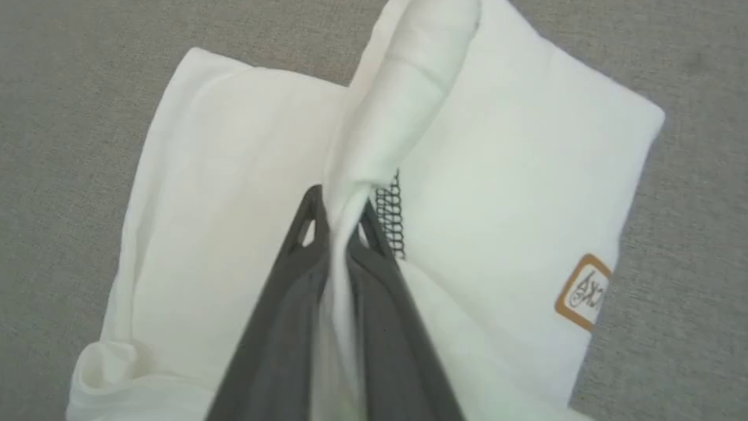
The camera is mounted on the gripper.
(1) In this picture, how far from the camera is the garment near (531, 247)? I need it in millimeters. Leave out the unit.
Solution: 140
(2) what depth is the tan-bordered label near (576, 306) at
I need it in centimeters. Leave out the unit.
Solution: 13.8
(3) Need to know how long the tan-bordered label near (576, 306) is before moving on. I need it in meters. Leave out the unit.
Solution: 0.024
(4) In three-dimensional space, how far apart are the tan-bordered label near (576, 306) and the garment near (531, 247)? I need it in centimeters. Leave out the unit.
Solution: 2.6
